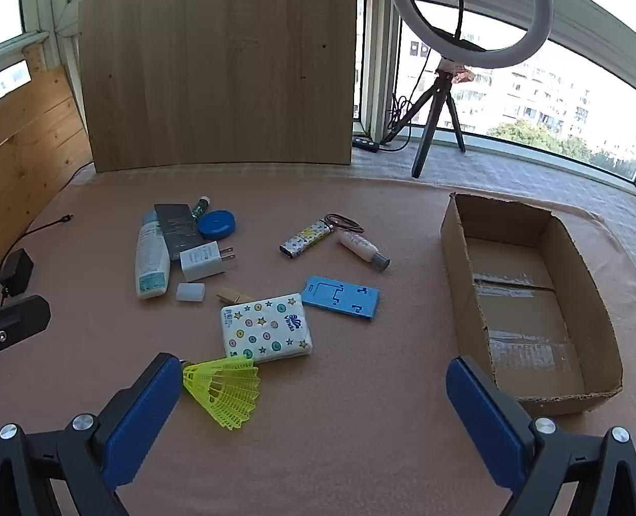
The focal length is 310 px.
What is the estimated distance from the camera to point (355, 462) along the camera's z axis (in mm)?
208

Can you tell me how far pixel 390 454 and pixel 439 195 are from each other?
38.6cm

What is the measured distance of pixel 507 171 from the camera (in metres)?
0.555

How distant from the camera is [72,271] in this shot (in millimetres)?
350

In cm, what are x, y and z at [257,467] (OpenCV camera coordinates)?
(-4.7, 16.5, 20.5)

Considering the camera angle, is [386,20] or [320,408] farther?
[386,20]

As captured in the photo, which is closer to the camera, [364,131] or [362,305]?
[362,305]

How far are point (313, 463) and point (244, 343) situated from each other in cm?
11.7

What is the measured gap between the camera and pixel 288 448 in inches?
8.54

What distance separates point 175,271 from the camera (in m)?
0.351

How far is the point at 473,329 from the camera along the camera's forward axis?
0.243 meters

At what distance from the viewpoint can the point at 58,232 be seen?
0.415 meters

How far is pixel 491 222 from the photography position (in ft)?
1.214

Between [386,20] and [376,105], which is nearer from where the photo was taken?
[386,20]

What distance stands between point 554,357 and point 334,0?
1.871 feet

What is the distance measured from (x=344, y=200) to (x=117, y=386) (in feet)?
1.236

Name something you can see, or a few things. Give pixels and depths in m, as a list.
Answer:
- yellow shuttlecock (223, 388): 0.248 m
- tissue pack (265, 332): 0.263 m
- cardboard box (458, 269): 0.304 m
- pink mat (337, 472): 0.203 m

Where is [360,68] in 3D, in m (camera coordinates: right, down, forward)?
(0.087, -0.384, 0.547)
